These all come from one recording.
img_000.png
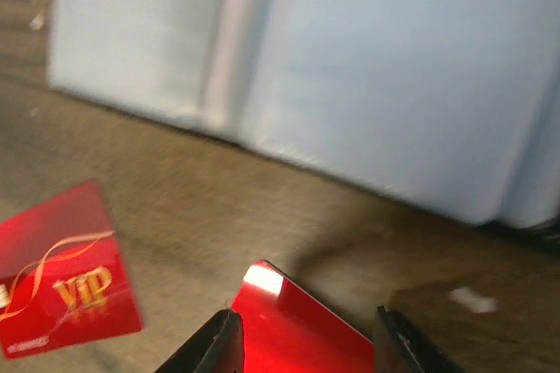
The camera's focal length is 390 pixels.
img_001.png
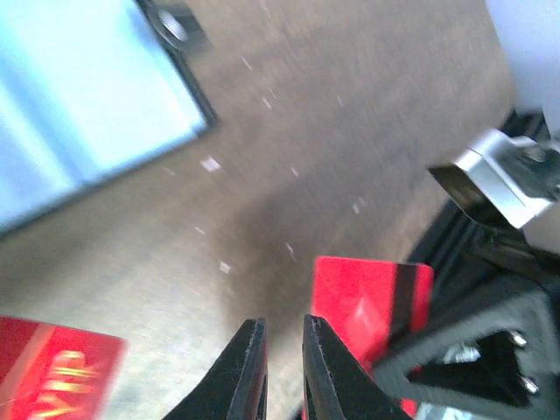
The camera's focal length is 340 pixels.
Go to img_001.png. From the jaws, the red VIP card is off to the right as seen in the photo.
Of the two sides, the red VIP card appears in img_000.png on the left.
